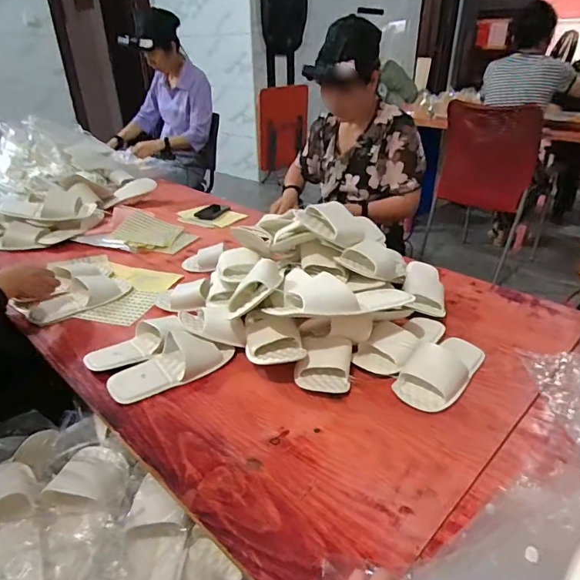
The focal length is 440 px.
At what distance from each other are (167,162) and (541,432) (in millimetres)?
2111

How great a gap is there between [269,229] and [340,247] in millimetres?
242

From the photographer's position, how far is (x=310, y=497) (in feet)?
1.833

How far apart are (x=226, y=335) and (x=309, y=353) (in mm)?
173

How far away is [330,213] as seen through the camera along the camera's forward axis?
0.930m

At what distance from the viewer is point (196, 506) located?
0.556 meters

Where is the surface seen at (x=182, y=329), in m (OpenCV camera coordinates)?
(-0.202, 0.075, 0.824)

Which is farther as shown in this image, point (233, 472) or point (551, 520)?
point (233, 472)

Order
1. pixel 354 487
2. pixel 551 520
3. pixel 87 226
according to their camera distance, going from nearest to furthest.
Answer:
1. pixel 551 520
2. pixel 354 487
3. pixel 87 226

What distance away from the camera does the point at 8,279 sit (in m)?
0.884

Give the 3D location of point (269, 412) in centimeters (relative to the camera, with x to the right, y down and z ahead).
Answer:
(-3.3, 20.1, 70.4)

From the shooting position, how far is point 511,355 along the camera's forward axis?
0.845m

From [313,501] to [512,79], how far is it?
251.5 centimetres

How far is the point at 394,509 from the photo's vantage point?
0.542 m

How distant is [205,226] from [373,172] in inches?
24.18

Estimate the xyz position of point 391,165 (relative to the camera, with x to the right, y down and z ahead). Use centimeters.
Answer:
(34.3, -41.8, 149.7)

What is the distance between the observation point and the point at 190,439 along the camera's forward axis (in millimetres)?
652

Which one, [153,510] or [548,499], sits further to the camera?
[153,510]

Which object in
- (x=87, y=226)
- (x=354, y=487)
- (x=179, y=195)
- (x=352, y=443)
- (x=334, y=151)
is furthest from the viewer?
(x=179, y=195)

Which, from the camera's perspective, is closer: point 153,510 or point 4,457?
point 153,510

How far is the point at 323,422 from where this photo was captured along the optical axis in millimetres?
686

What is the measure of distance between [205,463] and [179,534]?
0.096m

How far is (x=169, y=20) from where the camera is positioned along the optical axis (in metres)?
2.195
